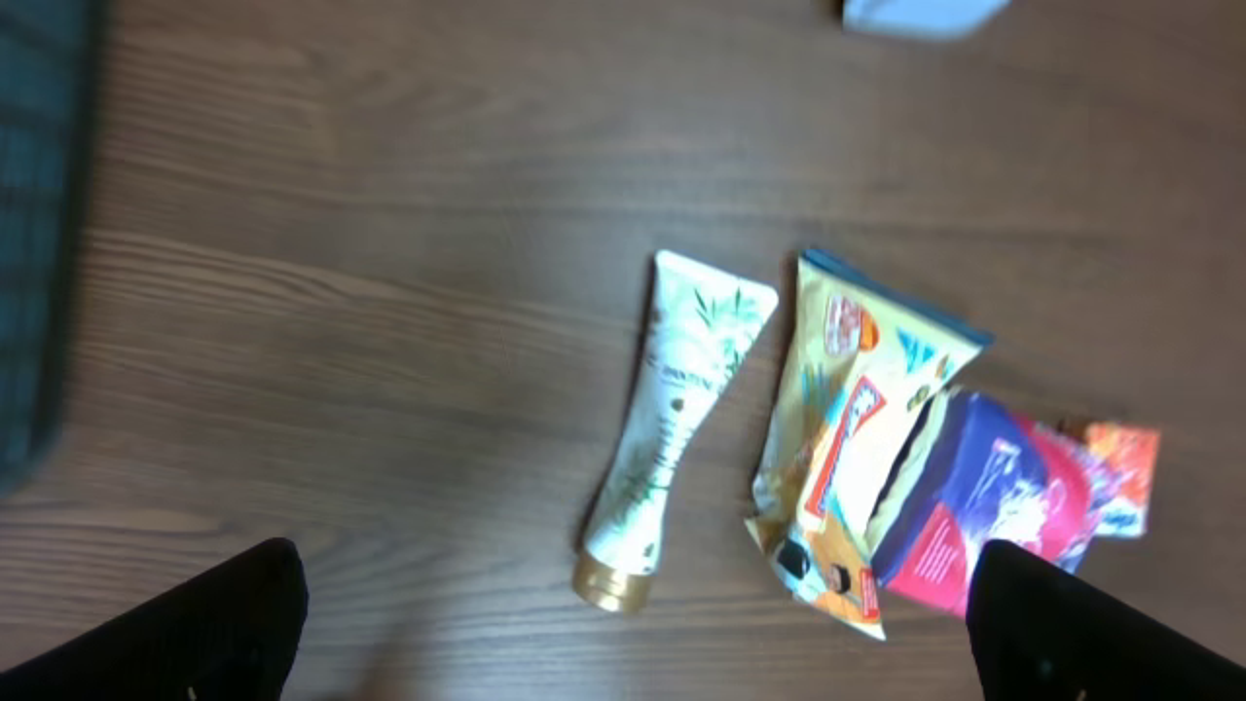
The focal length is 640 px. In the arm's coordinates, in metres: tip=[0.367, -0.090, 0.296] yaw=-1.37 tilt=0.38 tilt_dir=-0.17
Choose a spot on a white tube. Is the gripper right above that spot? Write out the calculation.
White tube: pixel (711, 310)
Spot straight below the gripper: (553, 356)
Offset right in the image ≈ 0.094 m
Offset up in the image ≈ 0.031 m
Image right, in the arm's axes = (cos(yaw), sin(yaw)) = (cos(-1.37), sin(-1.37)) = (0.199, -0.980)
Image up, in the arm's axes = (-sin(yaw), cos(yaw)) = (0.980, 0.199)
Move = offset right × image right + offset up × image up = 0.094 × (0.199, -0.980) + 0.031 × (0.980, 0.199) = (0.049, -0.086) m
New position = tip + move = (0.367, -0.090) + (0.049, -0.086) = (0.416, -0.176) m
Distance to move = √(0.049² + (-0.086)²) = 0.099 m
Lined up (within 0.02 m)? 0.099 ≥ 0.02, so no
